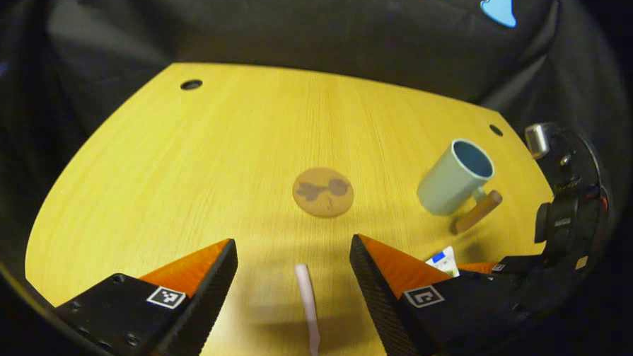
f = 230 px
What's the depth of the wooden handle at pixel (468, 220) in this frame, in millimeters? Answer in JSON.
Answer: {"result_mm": 222}
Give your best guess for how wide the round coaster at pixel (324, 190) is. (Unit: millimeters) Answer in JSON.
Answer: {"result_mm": 85}
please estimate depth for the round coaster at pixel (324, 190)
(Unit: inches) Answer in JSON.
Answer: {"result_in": 12}
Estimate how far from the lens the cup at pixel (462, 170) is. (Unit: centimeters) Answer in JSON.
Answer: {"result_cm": 22}
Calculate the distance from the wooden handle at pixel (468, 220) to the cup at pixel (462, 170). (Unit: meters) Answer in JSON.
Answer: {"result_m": 0.09}
